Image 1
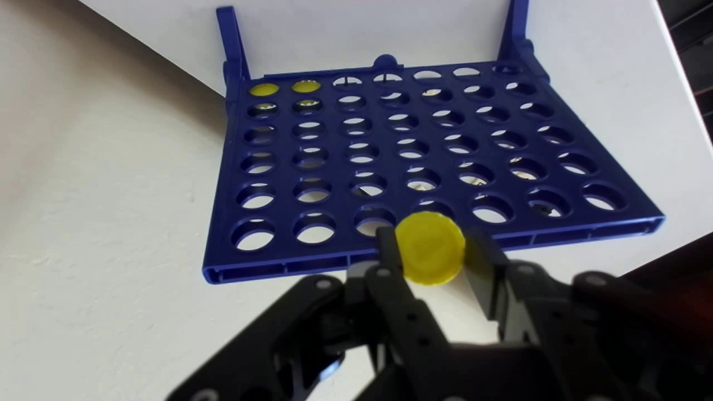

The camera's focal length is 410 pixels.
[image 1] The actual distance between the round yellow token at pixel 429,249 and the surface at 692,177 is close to 59.2 centimeters.
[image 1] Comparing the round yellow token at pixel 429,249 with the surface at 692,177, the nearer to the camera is the round yellow token at pixel 429,249.
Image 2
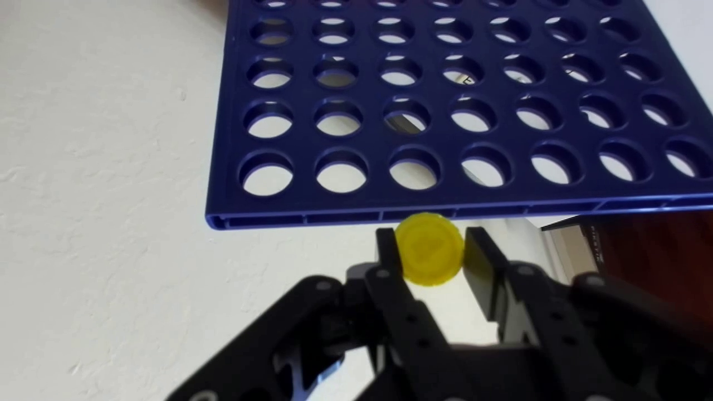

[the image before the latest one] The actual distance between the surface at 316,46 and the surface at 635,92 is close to 35.9 centimeters.
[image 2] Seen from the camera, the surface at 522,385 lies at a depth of 8.4 centimeters.
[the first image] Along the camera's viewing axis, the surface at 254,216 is 23.3 centimeters out.
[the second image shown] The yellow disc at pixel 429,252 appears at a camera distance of 16.0 centimeters.
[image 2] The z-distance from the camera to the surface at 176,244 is 27.2 centimeters.
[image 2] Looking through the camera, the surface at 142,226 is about 25.9 centimeters away.
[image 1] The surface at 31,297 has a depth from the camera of 24.5 centimeters.
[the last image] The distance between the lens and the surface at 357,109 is 20.2 centimeters.
